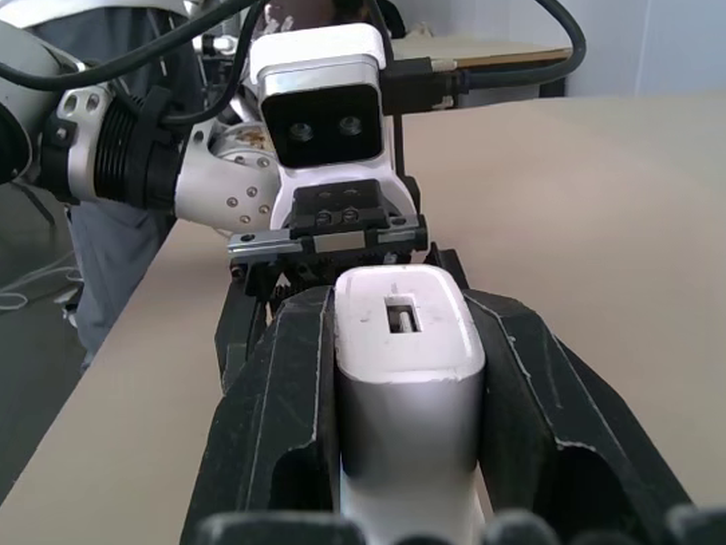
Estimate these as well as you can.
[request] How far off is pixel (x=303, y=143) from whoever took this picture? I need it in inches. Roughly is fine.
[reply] 8 inches
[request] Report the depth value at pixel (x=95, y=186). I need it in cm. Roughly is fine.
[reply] 27 centimetres
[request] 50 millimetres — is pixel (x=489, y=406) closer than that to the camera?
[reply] no
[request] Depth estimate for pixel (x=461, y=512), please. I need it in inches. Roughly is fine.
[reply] 3 inches
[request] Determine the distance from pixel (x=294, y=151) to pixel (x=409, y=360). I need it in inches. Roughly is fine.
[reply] 5 inches
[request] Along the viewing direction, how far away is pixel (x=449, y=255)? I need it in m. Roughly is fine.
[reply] 0.21 metres
